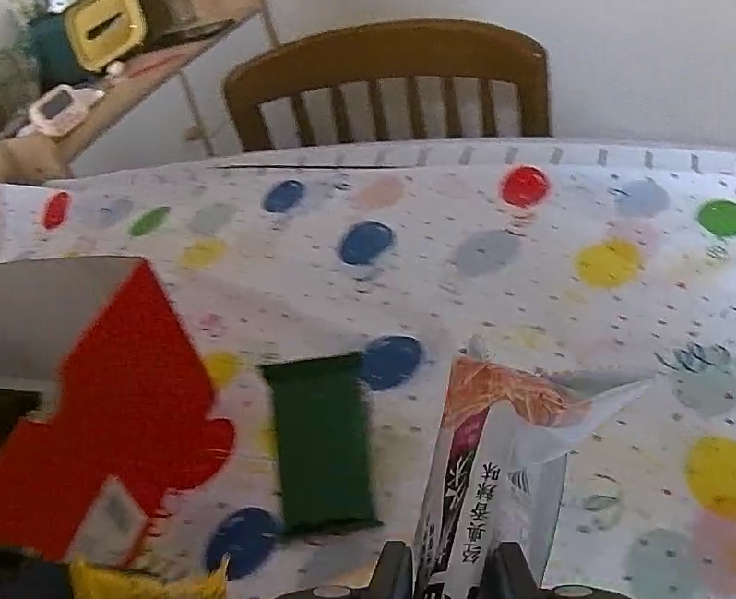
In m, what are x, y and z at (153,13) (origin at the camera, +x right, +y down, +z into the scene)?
(-0.410, -0.543, 1.185)

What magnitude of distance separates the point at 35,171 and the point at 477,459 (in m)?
0.829

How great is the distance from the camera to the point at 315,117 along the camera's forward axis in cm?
96.3

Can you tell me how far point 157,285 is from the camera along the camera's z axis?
1.184ft

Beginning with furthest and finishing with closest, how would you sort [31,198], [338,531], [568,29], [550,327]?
1. [568,29]
2. [31,198]
3. [550,327]
4. [338,531]

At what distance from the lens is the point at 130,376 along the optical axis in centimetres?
34.1

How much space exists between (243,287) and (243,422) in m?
0.133

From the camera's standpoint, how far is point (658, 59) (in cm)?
104.6

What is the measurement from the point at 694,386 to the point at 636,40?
899 mm

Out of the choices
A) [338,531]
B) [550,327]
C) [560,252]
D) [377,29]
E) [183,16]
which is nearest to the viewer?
[338,531]

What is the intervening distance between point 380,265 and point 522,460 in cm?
35.2

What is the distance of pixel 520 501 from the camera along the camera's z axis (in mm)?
124

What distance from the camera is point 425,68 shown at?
0.848 metres

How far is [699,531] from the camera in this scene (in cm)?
26.6

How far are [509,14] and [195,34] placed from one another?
52.8 cm

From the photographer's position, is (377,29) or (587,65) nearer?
(377,29)

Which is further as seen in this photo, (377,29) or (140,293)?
(377,29)

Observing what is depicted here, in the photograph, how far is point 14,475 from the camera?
0.266 m

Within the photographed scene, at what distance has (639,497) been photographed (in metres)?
0.289

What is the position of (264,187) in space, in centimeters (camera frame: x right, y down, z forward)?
(-9.3, -10.0, 61.2)

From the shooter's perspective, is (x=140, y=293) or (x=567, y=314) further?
(x=567, y=314)

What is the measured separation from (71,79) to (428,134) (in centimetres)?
59.5

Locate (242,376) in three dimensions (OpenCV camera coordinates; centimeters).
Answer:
(-7.8, 4.6, 42.4)
